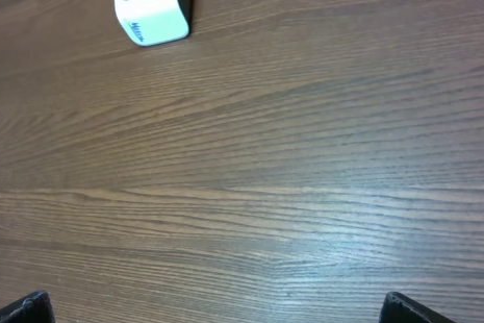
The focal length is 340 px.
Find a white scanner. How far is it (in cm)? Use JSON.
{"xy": [153, 20], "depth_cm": 43.2}
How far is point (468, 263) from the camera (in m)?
0.28
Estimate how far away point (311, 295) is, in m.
0.31
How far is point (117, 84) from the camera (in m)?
0.48
